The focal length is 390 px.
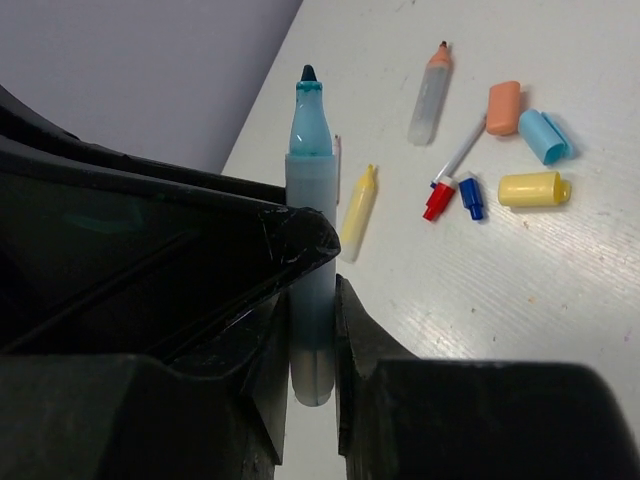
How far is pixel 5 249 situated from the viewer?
0.273ft

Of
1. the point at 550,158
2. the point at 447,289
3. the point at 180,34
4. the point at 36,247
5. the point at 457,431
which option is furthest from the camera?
the point at 180,34

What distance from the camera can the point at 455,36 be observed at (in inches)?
14.92

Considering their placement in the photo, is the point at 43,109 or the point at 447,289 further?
the point at 43,109

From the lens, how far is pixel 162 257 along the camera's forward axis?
0.093 m

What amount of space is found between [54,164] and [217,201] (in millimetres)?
34

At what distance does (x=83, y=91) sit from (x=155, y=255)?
59.6 cm

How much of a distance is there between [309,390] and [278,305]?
0.034m

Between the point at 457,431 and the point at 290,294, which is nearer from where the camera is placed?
the point at 457,431

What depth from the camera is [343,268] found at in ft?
1.366

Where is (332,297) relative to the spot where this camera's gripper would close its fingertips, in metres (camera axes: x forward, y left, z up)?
(-0.030, -0.007, 0.000)

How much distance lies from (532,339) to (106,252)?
0.273m

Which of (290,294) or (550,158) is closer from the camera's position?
(290,294)

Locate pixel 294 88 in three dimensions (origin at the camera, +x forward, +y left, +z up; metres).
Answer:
(0.569, 0.048, 0.217)

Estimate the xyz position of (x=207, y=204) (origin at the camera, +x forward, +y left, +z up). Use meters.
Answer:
(0.094, 0.029, 0.008)

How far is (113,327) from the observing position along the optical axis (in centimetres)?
9.1

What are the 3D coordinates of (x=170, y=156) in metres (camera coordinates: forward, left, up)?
(0.661, 0.266, 0.138)

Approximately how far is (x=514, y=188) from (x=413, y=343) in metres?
0.150

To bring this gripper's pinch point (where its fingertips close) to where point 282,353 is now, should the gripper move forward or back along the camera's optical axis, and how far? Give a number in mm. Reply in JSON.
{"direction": "back", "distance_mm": 44}

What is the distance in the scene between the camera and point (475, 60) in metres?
0.356

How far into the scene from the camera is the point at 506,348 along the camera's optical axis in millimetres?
282

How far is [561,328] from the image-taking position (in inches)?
10.20

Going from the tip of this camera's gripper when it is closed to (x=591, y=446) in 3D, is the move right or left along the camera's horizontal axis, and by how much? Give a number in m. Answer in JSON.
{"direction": "right", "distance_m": 0.025}

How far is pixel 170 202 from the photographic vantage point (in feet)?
0.302

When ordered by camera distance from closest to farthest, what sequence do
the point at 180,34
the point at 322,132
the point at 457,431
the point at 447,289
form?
1. the point at 457,431
2. the point at 322,132
3. the point at 447,289
4. the point at 180,34

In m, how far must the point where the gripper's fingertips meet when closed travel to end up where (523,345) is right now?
0.198

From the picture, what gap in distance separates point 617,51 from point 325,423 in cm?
39.2
